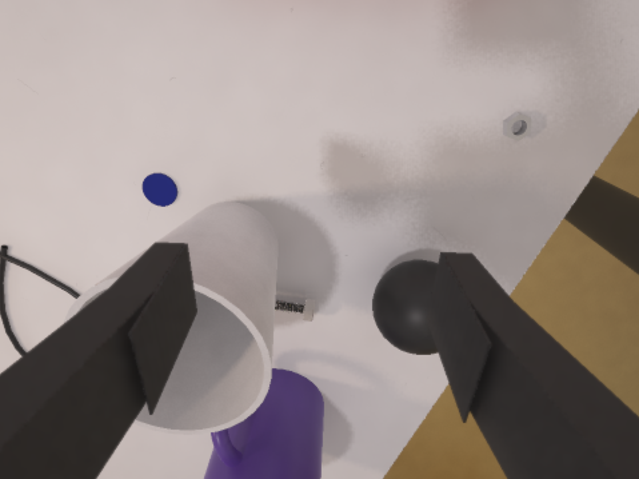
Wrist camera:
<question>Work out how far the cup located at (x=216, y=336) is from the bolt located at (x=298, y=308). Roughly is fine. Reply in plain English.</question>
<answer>About 62 millimetres, straight-line.</answer>
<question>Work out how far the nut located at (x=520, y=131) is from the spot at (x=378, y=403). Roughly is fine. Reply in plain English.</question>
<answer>About 229 millimetres, straight-line.</answer>
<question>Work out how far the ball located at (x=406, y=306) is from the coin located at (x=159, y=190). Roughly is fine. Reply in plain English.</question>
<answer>About 165 millimetres, straight-line.</answer>
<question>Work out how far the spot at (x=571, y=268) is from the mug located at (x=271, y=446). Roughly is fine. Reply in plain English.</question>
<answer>About 1065 millimetres, straight-line.</answer>
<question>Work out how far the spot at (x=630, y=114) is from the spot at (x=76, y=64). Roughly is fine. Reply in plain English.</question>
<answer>About 306 millimetres, straight-line.</answer>
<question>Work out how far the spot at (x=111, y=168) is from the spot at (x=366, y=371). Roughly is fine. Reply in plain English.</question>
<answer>About 229 millimetres, straight-line.</answer>
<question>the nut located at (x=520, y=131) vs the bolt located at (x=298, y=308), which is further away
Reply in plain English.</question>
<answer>The bolt is the farther one.</answer>
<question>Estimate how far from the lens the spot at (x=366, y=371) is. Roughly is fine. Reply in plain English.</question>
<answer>Around 305 millimetres.</answer>
